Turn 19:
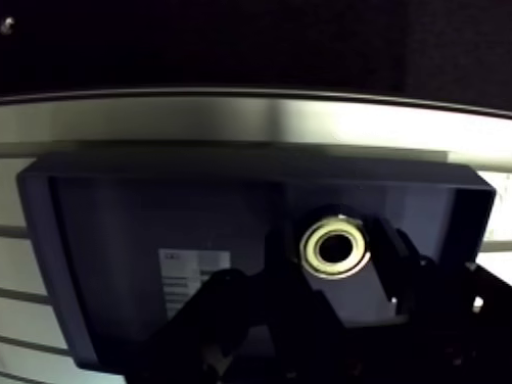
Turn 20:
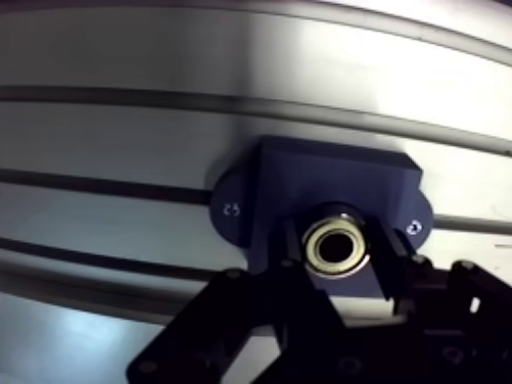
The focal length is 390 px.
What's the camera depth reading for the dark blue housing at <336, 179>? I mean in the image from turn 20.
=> 17.3 cm
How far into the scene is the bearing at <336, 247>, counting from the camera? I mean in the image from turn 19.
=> 17.7 cm
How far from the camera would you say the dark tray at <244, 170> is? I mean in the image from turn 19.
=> 15.5 cm
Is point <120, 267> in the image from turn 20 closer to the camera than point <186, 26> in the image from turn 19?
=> no
